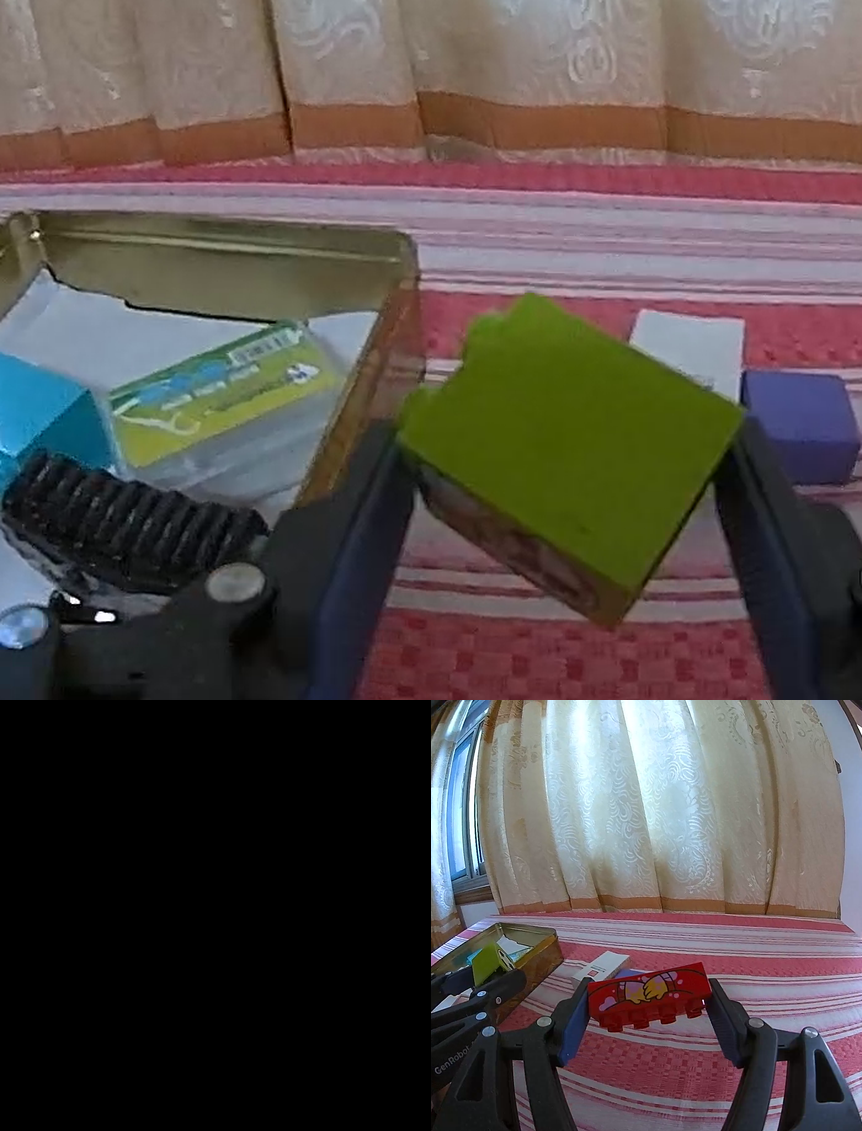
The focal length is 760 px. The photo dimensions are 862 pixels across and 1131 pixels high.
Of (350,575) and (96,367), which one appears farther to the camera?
(96,367)

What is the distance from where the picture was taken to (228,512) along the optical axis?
170 millimetres

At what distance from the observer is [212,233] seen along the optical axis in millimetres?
295

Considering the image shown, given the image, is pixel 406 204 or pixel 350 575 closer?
pixel 350 575

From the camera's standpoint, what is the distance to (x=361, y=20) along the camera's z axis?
0.417 meters

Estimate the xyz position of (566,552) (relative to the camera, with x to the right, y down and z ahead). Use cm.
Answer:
(1.6, 2.6, 9.1)

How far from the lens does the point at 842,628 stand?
0.225 ft

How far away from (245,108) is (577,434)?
0.428 metres

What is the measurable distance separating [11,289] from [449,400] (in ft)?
0.927

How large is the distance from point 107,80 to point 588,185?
334mm

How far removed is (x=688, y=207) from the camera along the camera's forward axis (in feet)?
1.328

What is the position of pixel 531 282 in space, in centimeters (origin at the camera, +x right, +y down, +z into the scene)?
(4.6, -3.1, 34.4)

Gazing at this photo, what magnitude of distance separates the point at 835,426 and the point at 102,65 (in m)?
0.482

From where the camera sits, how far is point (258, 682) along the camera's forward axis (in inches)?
2.91

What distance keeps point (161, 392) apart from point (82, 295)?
12.6cm

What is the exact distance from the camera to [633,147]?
1.499 ft

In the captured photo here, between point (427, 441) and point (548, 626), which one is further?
point (548, 626)

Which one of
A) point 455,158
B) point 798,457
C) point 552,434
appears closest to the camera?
point 552,434

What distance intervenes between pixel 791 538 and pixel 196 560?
0.124 m

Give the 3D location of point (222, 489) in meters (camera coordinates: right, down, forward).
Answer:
(-0.060, 0.041, 0.208)

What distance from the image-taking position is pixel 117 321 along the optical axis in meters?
0.312

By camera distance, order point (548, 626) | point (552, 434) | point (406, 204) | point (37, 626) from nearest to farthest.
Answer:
point (37, 626) → point (552, 434) → point (548, 626) → point (406, 204)

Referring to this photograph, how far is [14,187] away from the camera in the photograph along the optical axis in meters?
0.485
